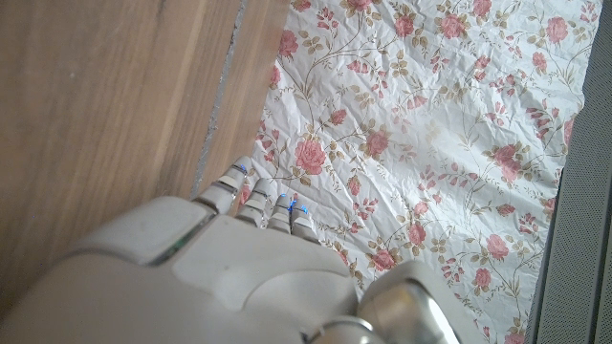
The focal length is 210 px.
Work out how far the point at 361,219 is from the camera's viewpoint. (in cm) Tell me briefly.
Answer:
53.1 cm, roughly.
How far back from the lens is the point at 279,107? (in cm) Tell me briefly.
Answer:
Close to 52.3 cm.
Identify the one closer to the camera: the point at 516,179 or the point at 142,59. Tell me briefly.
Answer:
The point at 142,59.
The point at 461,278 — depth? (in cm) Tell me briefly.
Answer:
About 55.2 cm from the camera.
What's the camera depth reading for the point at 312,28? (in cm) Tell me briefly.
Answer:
About 52.3 cm.
